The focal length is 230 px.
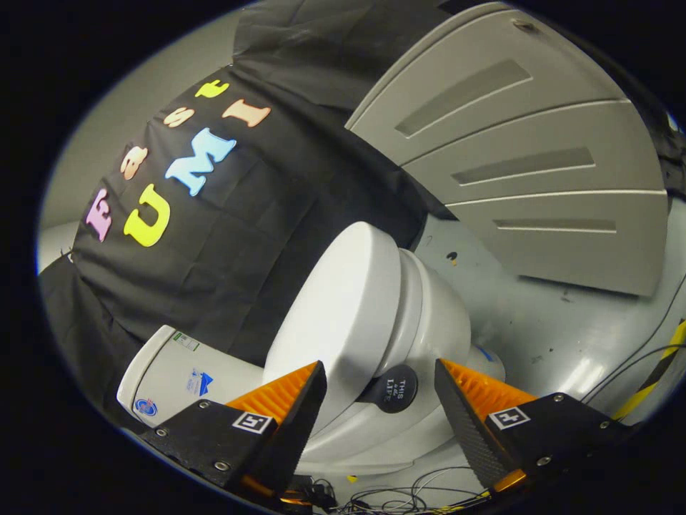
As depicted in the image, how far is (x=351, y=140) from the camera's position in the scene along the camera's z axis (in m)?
1.07

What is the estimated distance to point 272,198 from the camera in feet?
3.42

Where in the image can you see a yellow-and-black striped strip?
[660,370]

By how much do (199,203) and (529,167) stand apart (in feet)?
4.03

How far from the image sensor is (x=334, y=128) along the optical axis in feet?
3.42

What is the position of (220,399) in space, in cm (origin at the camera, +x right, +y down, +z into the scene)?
(-26.1, 30.8, 33.2)

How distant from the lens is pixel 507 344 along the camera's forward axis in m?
0.43

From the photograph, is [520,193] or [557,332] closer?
[520,193]

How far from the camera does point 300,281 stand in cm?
105.9

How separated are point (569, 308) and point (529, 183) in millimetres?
393

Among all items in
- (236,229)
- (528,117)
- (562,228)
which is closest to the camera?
(528,117)

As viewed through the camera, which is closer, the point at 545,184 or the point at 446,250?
the point at 545,184

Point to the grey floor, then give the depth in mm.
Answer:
(562,328), 323 mm

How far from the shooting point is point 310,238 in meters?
1.07

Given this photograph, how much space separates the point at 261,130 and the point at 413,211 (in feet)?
3.21

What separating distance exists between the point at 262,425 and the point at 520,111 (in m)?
0.29

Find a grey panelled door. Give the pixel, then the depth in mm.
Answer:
(526, 179), 198 mm

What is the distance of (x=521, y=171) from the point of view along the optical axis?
0.19m

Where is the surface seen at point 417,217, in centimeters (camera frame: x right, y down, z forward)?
(39.4, -24.9, 119.6)

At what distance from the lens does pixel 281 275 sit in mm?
1044
